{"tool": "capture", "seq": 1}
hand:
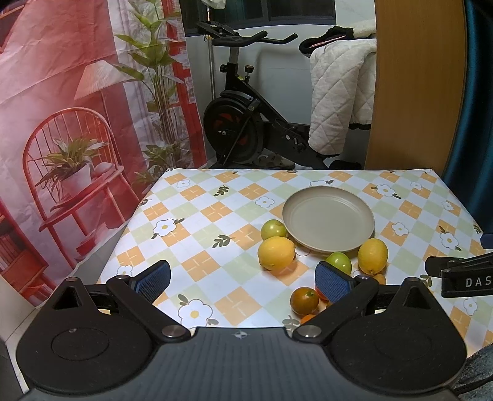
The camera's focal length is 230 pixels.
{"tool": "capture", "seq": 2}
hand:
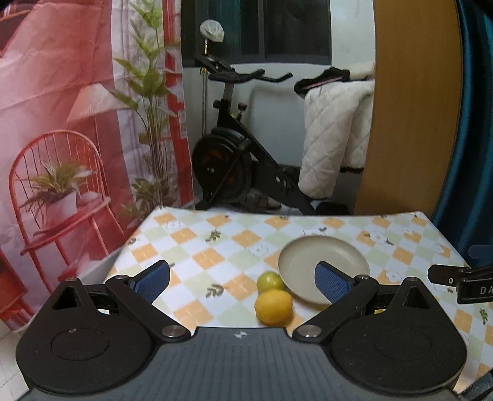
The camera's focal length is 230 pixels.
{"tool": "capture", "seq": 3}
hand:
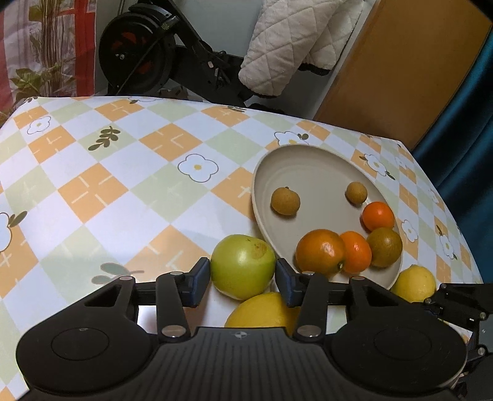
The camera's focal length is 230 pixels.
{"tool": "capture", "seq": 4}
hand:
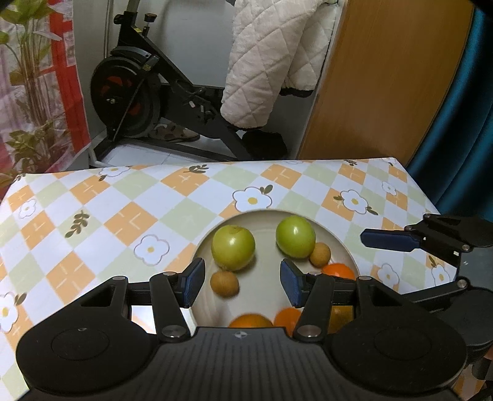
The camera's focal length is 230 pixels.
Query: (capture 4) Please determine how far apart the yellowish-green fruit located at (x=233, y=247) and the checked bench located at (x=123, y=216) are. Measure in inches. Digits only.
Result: 7
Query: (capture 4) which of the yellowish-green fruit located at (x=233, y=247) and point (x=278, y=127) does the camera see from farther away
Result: point (x=278, y=127)
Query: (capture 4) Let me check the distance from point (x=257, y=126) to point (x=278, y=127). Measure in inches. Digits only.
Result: 20
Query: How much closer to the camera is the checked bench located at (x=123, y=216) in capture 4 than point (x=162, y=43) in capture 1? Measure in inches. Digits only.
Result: 21
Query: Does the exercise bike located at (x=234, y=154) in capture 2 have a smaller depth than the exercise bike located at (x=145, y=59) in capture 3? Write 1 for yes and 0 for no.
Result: 0
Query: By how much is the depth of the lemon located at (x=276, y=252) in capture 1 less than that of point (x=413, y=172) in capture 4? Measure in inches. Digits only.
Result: 6
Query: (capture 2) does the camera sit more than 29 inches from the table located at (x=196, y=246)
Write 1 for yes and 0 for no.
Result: 0
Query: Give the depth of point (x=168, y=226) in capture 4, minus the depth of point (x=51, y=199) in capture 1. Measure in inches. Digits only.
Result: -15
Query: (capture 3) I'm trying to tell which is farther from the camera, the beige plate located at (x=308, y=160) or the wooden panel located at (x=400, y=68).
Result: wooden panel
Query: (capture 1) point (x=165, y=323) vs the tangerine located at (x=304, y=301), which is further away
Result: tangerine located at (x=304, y=301)
